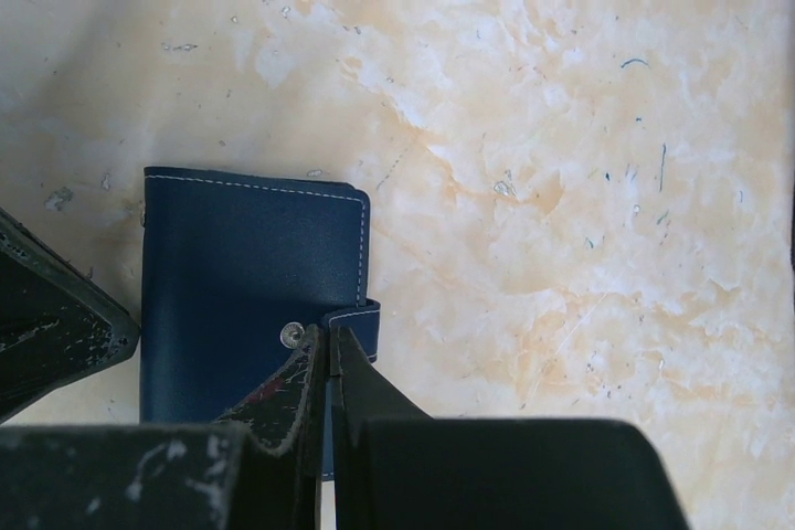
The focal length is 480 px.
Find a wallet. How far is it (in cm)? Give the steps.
Location: (255, 240)
Edges: (143, 294), (370, 299)
Apparent span = √((370 − 143)² + (299 − 294)²) = 227 px
Real span ≈ 7.7 cm
Depth = focal length × real span ÷ apparent span = 480 × 7.7 ÷ 227 = 16.3 cm
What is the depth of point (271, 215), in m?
0.159
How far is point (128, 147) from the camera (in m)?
0.157
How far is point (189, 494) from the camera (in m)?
0.031
